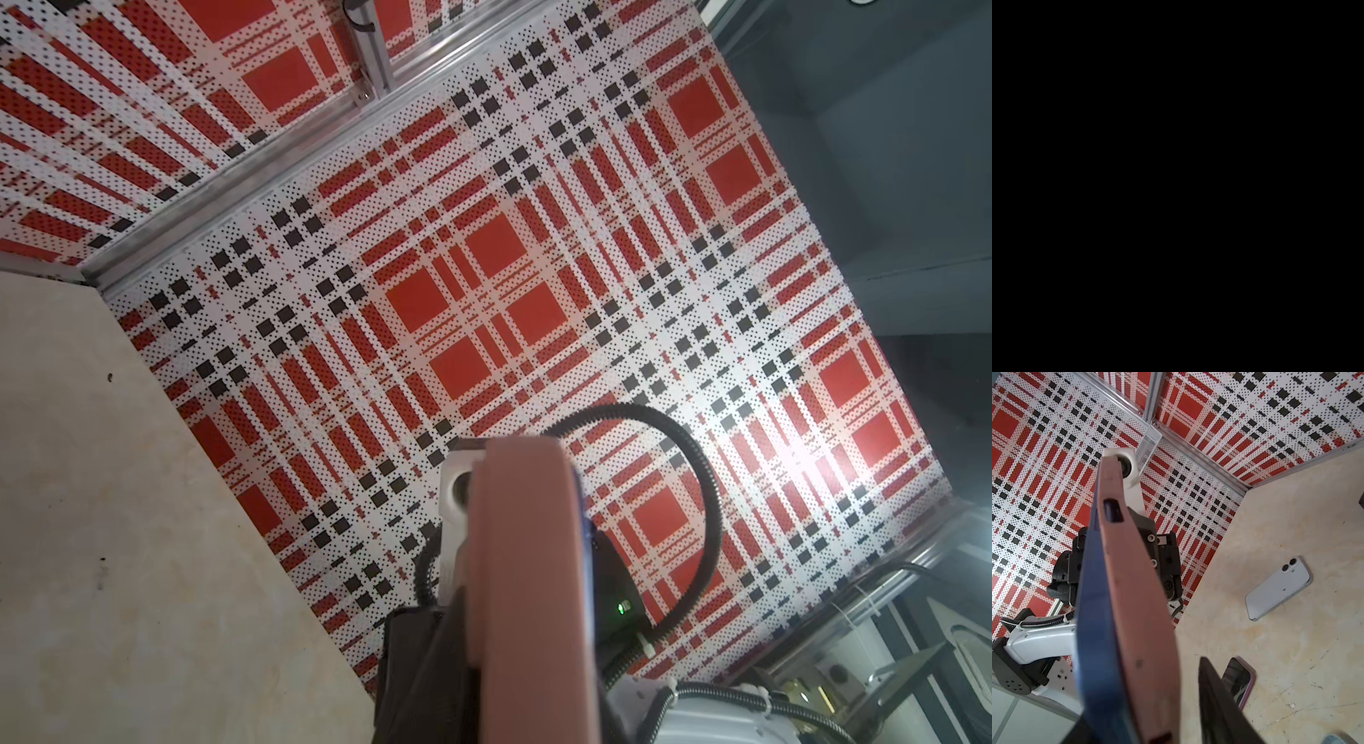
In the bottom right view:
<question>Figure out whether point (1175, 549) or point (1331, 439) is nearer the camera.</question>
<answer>point (1175, 549)</answer>
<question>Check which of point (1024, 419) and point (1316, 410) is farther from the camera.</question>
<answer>point (1024, 419)</answer>
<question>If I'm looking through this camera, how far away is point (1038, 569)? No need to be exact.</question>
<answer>about 70 cm</answer>
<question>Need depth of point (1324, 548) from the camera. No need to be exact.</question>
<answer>about 41 cm</answer>
